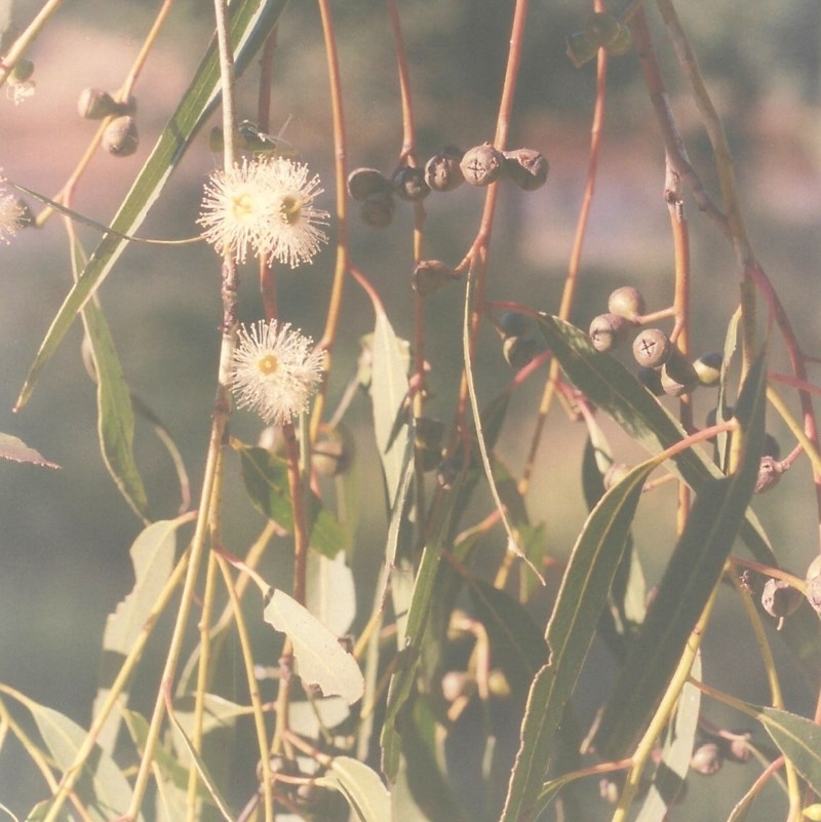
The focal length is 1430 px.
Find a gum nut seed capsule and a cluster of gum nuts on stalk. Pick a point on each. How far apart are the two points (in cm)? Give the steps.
Gum nut seed capsule: pixel (432, 276), depth ≈ 38.0 cm
Cluster of gum nuts on stalk: pixel (442, 178), depth ≈ 38.8 cm
Gap across the image ≈ 2.8 cm
Depth gap = 38.8 - 38.0 = 0.8 cm
Total distance = √(gap across the image² + depth gap²) = √(2.8² + 0.8²) = 2.9 cm
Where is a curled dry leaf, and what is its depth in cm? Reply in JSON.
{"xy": [315, 649], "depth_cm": 37.2}
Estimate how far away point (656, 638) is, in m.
0.334
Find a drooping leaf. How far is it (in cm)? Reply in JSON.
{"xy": [687, 583], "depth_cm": 33.6}
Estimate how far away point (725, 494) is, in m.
0.344
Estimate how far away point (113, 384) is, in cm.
42.9
